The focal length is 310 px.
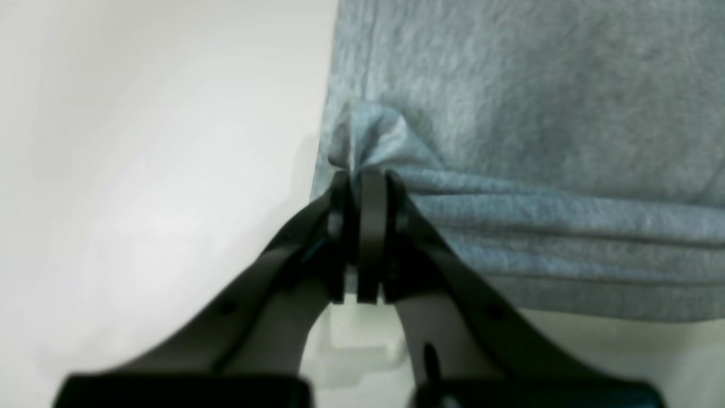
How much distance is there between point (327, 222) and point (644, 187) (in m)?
0.17

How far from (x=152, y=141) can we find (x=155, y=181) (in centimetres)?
2.2

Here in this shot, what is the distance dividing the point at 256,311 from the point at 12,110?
20.5 cm

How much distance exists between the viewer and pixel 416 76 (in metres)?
0.15

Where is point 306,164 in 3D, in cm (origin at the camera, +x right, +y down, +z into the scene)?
(-3.6, -2.5, 18.1)

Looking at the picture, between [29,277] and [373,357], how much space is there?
195 mm

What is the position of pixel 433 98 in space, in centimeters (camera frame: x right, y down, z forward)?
(3.2, -5.5, 15.5)

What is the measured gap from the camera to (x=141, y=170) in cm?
16.8

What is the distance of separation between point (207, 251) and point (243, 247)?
20mm

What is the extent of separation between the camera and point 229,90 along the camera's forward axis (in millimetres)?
174

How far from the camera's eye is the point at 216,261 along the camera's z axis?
0.17 meters

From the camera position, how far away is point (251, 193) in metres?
0.18

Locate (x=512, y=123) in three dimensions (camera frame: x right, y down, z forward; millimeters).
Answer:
(73, -42, 156)

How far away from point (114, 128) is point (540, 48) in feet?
0.75

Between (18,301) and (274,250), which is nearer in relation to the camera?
(274,250)

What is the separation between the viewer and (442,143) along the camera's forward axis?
156 millimetres

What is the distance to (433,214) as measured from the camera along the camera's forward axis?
0.495 feet

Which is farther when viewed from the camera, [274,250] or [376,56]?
[376,56]

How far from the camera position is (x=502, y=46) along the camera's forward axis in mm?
154

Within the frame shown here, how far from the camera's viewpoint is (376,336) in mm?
191
